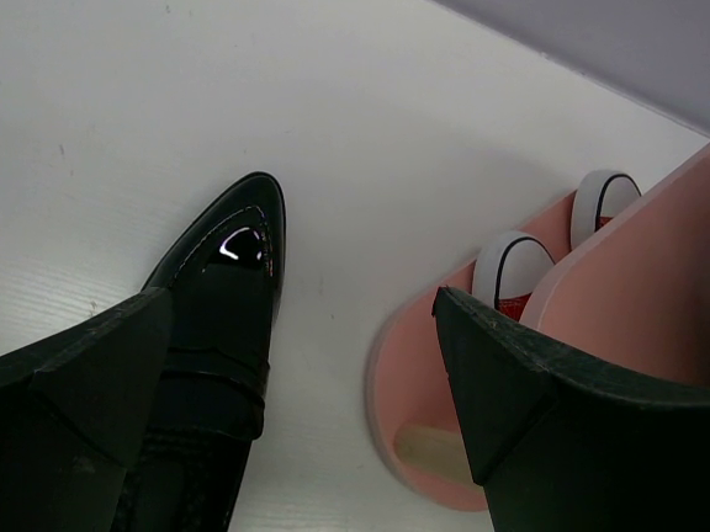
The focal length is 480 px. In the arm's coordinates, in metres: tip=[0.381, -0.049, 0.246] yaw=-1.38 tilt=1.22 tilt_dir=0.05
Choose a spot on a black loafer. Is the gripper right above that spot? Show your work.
Black loafer: pixel (221, 272)
Where the gripper would land: (224, 344)
Offset right in the picture ≈ -0.002 m
Offset up in the picture ≈ 0.049 m
Picture right, in the arm's axes = (cos(yaw), sin(yaw)) = (cos(-1.38), sin(-1.38)) = (0.190, -0.982)
Picture up, in the arm's axes = (-sin(yaw), cos(yaw)) = (0.982, 0.190)
Move = offset right · picture right + offset up · picture up = -0.002 · (0.190, -0.982) + 0.049 · (0.982, 0.190) = (0.048, 0.011) m
Goal = tip + move = (0.381, -0.049) + (0.048, 0.011) = (0.429, -0.038) m
Distance to move = √(0.048² + 0.011²) = 0.049 m
Lined up (within 0.02 m)? 0.049 ≥ 0.02, so no
